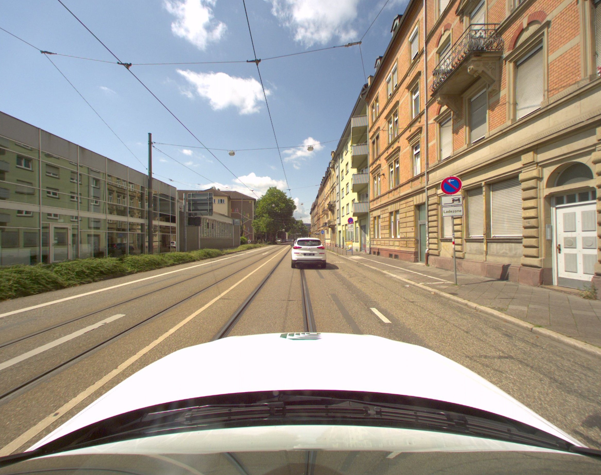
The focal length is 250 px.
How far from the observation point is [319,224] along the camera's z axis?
244ft

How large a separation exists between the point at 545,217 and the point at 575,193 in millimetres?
1056

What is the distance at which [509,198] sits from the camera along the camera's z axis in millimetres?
8524

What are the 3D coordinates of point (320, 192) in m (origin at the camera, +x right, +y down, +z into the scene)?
(5.64, -12.50, 70.92)

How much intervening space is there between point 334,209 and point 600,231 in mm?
40549

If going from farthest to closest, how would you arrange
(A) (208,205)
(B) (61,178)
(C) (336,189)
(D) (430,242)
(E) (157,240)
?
(C) (336,189) > (A) (208,205) > (E) (157,240) > (B) (61,178) > (D) (430,242)

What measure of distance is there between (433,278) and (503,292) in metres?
2.44

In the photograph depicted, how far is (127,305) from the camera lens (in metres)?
5.72

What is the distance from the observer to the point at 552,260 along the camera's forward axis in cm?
715

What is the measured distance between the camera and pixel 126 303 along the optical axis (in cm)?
597

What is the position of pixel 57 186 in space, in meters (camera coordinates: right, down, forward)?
(-20.69, -4.25, 20.93)

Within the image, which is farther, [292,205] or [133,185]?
[292,205]

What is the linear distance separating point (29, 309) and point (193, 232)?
26.9m

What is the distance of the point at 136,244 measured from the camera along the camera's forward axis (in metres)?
26.0

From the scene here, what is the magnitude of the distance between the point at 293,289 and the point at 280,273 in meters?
3.87

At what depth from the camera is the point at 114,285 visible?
852 centimetres

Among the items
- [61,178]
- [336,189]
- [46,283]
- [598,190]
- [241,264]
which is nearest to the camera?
[598,190]

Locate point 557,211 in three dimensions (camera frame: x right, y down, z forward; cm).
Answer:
(716, -72, 706)

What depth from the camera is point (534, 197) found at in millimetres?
7364

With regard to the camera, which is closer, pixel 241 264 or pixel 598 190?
pixel 598 190

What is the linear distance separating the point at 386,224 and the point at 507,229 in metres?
10.8

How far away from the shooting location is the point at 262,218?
2782 inches

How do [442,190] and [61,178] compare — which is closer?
[442,190]
